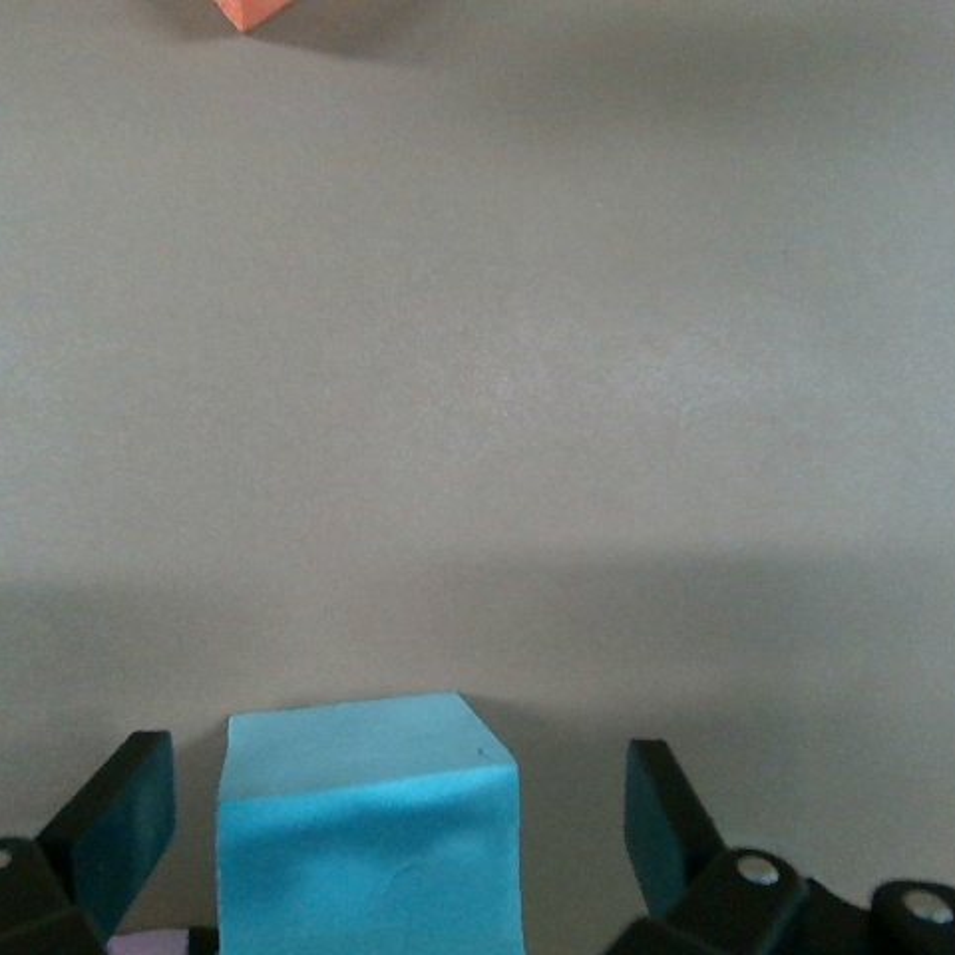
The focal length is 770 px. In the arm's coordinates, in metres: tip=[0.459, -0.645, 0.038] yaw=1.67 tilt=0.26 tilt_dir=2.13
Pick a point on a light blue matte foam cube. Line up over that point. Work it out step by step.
Light blue matte foam cube: at (367, 814)
Spot straight below the gripper: (401, 777)
Gap right in the image ~ -0.008 m
Gap up in the image ~ -0.002 m
Image right, in the arm's axes = (cos(yaw), sin(yaw)) = (cos(1.67), sin(1.67)) = (-0.099, 0.995)
Image up, in the arm's axes = (-sin(yaw), cos(yaw)) = (-0.995, -0.099)
Move = gap right * image right + gap up * image up = -0.008 * (-0.099, 0.995) + (-0.002) * (-0.995, -0.099) = (0.003, -0.008) m
Goal = tip + move = (0.459, -0.645) + (0.003, -0.008) = (0.462, -0.653) m
Length of the move = sqrt(0.003**2 + (-0.008)**2) = 0.009 m
Lined up before moving (within 0.02 m)? 0.009 < 0.02, so yes
